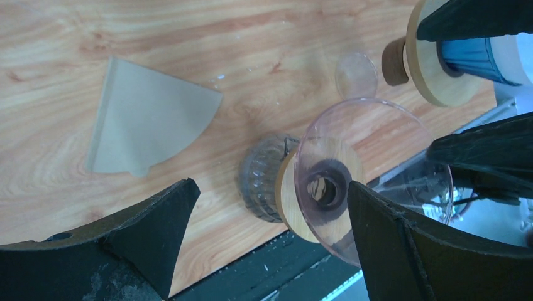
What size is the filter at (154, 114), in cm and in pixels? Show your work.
Real span ≈ 11.1 cm
Opposite edges: (136, 175), (167, 74)
Apparent span = √((167 - 136)² + (175 - 74)²) = 106 px
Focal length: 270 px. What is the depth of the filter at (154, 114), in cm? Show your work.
Distance = focal length × real span / apparent span = 270 × 11.1 / 106 = 28.3 cm
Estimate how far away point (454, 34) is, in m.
0.166
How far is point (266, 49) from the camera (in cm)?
34.1
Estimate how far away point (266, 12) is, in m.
0.340
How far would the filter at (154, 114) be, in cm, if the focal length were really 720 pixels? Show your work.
Distance = focal length × real span / apparent span = 720 × 11.1 / 106 = 75.4 cm
